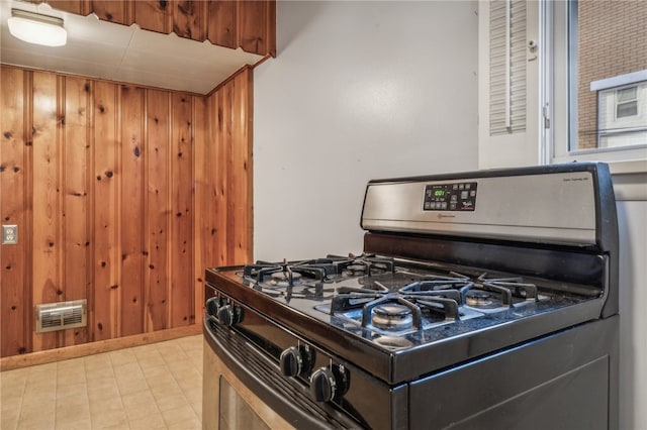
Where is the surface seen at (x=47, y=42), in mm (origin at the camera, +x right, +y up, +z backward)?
(-1332, 830, -1932)

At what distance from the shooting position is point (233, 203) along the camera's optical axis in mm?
2701

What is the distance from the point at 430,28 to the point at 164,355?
250cm

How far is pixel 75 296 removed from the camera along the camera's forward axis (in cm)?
278

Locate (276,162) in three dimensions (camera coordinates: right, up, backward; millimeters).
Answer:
(-268, 303, -2287)

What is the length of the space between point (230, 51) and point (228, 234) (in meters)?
1.18

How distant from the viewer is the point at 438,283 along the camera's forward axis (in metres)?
0.88

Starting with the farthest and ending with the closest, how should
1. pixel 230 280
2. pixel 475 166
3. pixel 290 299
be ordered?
pixel 475 166 > pixel 230 280 > pixel 290 299

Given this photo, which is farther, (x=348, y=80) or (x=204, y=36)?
(x=204, y=36)

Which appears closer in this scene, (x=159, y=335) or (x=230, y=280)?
(x=230, y=280)

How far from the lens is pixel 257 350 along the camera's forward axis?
878 millimetres

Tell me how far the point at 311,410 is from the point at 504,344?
328 millimetres

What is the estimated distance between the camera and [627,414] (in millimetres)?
909

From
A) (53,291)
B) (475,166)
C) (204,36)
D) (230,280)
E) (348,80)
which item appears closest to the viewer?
(230,280)

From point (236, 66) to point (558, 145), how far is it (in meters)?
1.97

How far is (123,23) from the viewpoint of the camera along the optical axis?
76.6 inches

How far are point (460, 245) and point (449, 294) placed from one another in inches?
14.6

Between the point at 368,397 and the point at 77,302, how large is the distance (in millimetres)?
2851

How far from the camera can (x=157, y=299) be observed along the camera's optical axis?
307 centimetres

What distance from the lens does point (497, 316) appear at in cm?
69

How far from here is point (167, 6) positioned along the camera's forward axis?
2041 mm

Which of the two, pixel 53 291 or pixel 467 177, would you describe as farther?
pixel 53 291

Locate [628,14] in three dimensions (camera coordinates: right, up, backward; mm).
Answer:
(814, 536, -1070)
